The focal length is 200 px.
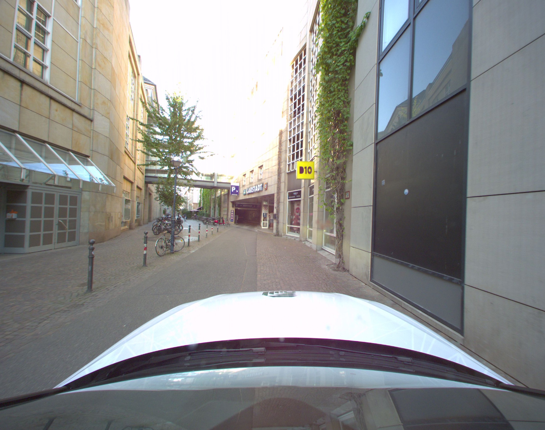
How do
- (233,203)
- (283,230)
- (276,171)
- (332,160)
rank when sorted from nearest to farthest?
(332,160) → (283,230) → (276,171) → (233,203)

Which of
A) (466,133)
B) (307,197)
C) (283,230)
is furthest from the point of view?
(283,230)

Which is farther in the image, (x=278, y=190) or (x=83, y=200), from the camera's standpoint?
(x=278, y=190)

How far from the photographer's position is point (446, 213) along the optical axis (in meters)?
2.69

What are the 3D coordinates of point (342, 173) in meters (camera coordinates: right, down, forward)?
(2.00, -1.21, 6.14)

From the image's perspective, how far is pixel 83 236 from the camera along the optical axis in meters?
8.97

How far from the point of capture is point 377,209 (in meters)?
4.28

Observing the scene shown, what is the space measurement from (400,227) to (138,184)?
2235 centimetres

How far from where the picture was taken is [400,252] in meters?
3.48

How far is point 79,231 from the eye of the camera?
8916 mm

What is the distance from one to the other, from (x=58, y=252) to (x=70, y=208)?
2070mm

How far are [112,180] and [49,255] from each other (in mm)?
5384

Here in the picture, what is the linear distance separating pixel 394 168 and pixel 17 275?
8.79m

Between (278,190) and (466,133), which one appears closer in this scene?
(466,133)

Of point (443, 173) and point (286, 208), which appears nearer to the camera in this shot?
point (443, 173)

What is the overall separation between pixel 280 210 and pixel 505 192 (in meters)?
13.3

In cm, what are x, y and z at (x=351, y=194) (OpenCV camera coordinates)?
(200, -51, 539)

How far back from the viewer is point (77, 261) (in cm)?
642

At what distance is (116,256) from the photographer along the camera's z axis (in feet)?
23.5

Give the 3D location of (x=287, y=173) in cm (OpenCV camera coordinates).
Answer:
(79, -289, 1493)

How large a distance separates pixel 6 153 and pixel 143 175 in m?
17.8

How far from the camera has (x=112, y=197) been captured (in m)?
11.0

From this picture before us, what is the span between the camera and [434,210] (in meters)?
2.88
